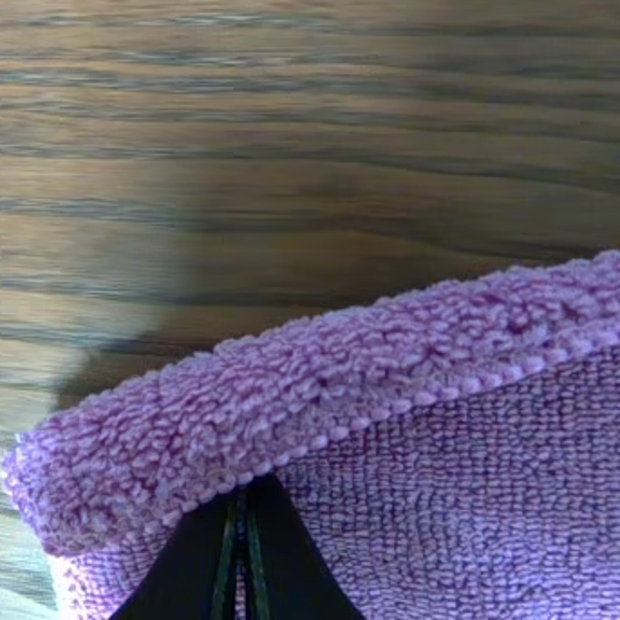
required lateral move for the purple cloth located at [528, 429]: right
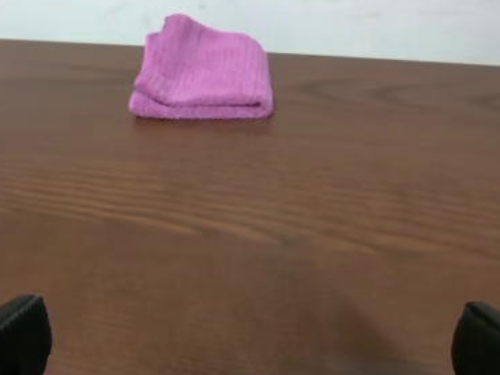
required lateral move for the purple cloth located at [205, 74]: left
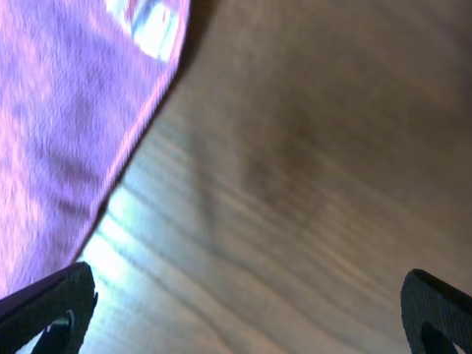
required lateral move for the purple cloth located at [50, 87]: left
